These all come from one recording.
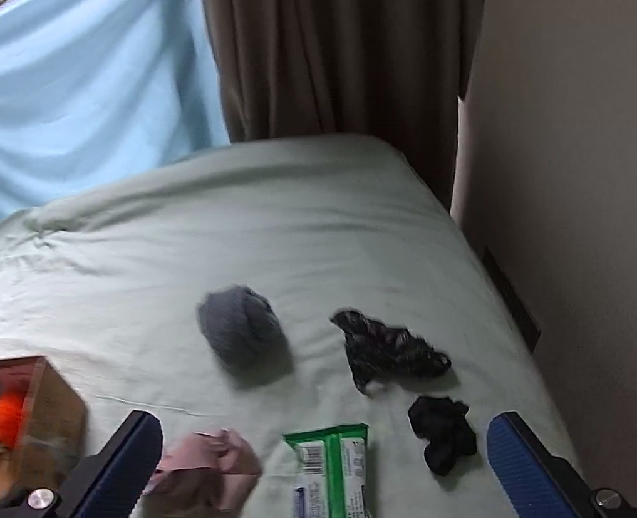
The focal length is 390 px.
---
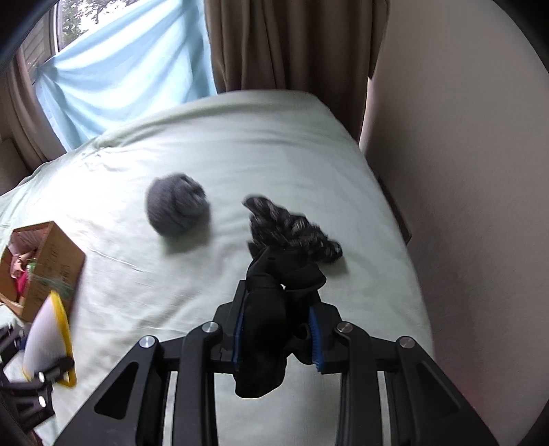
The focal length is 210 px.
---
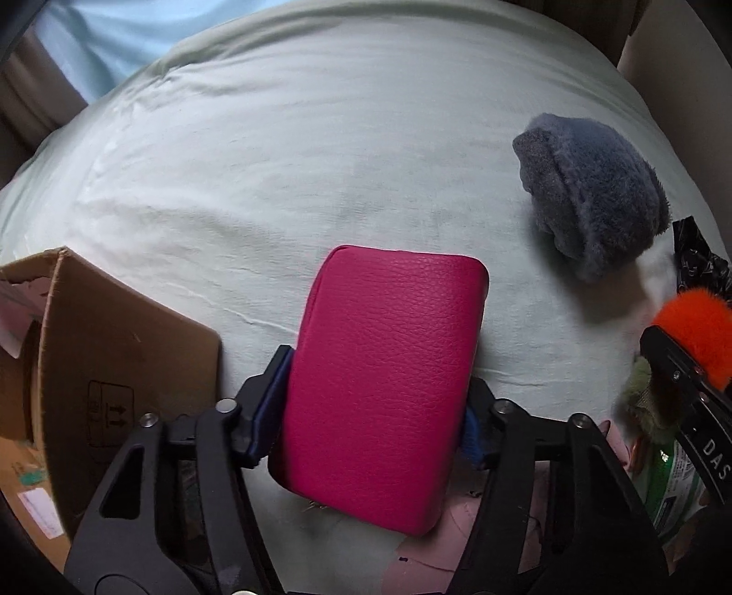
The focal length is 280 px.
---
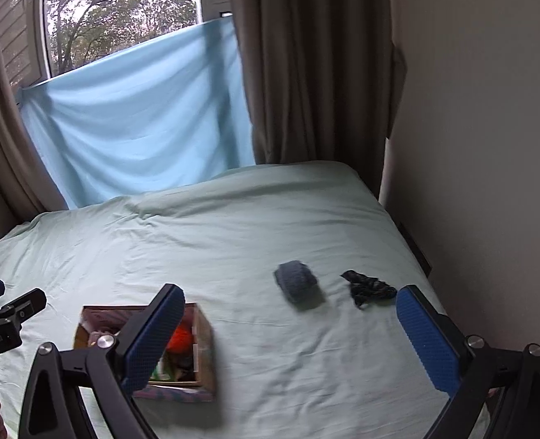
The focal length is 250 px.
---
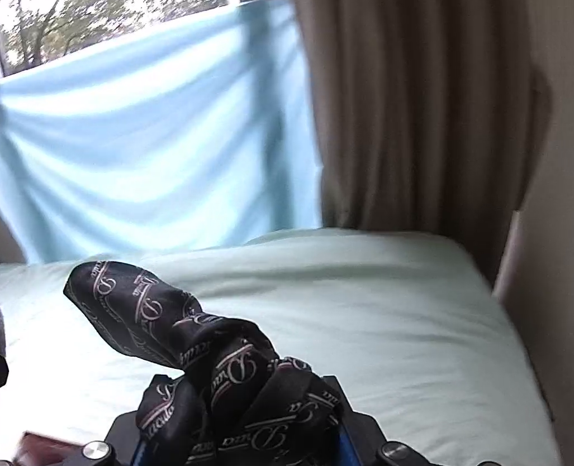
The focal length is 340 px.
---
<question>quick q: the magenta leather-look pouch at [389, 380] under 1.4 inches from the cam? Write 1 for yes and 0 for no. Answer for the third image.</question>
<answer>0</answer>
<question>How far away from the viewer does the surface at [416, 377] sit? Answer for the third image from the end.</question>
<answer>About 3.0 inches.</answer>
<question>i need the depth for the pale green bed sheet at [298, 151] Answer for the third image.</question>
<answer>The depth is 6.8 inches.</answer>
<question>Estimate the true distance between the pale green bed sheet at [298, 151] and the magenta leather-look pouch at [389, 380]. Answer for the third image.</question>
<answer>That's roughly 6.3 inches.</answer>
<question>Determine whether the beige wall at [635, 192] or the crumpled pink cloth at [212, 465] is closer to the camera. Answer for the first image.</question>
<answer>Closer: the crumpled pink cloth</answer>
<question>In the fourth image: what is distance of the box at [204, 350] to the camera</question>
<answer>I'd estimate 16.3 inches.</answer>
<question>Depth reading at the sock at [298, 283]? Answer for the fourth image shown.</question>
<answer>I'd estimate 20.1 inches.</answer>
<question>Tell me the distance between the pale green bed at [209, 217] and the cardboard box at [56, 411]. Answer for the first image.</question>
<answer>16.1 inches or so.</answer>
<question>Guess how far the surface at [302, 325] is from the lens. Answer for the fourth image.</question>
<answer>19.4 inches or so.</answer>
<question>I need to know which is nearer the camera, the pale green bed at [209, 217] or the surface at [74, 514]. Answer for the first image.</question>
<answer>It's the surface at [74, 514].</answer>
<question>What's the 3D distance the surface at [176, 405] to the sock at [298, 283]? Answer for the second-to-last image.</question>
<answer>Looks like 14.5 inches.</answer>
